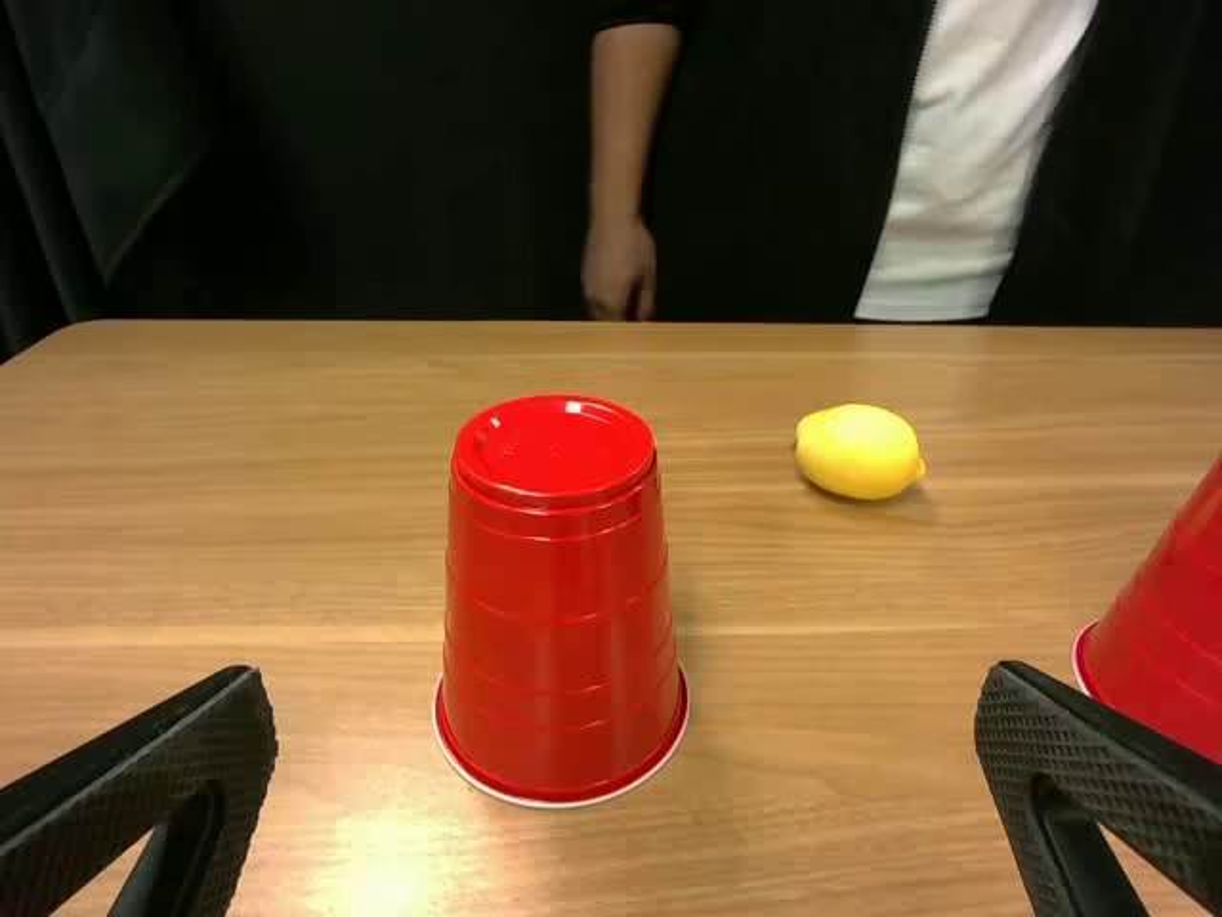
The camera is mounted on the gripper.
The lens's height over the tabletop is 0.227 m.
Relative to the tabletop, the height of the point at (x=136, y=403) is 0.000 m.
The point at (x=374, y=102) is 0.154 m above the tabletop.
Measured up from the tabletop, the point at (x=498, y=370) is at 0.000 m.
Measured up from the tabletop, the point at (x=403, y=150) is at 0.117 m.
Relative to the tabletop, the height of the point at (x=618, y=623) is 0.068 m.
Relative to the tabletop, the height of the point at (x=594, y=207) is 0.073 m.
